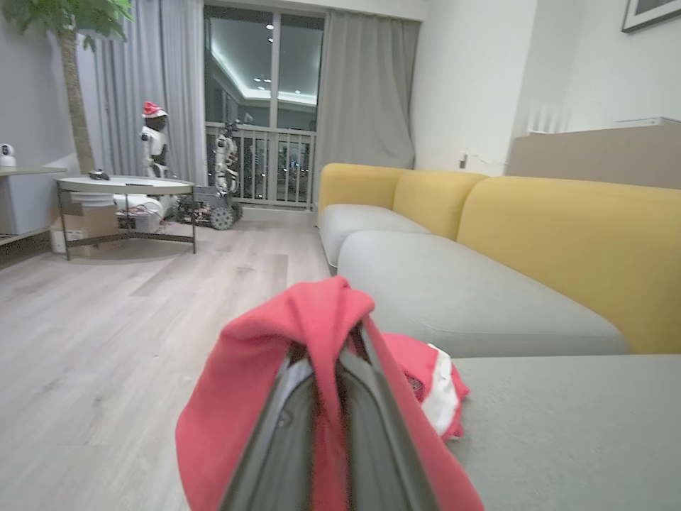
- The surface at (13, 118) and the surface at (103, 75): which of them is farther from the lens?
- the surface at (103, 75)
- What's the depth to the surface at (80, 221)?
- roughly 2.06 m
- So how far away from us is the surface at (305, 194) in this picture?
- roughly 4.11 m
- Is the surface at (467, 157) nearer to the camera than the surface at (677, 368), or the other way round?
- the surface at (677, 368)
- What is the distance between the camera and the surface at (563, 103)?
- roughly 2.06 m
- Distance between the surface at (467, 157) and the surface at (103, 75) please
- roughly 3.35 m
